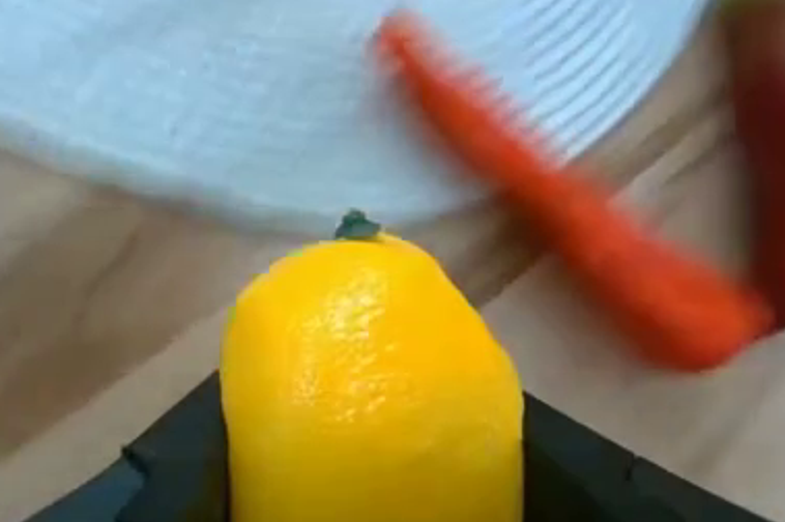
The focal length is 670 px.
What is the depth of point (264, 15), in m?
0.18
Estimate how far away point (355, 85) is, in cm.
18.5
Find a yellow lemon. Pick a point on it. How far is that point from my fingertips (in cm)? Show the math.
Where the fingertips would meet: at (368, 405), depth ≈ 11.0 cm
Yellow lemon: at (369, 452), depth ≈ 7.6 cm
Ahead = object depth − fingertip depth = 7.6 − 11.0 = -3.4 cm
Right of the fingertips ≈ -0.3 cm
Down from the fingertips ≈ 0.0 cm
Straight-line distance = √(ahead² + right² + down²) = √((-3.4)² + (-0.3)² + 0.0²) = 3.4 cm
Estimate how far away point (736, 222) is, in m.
0.24
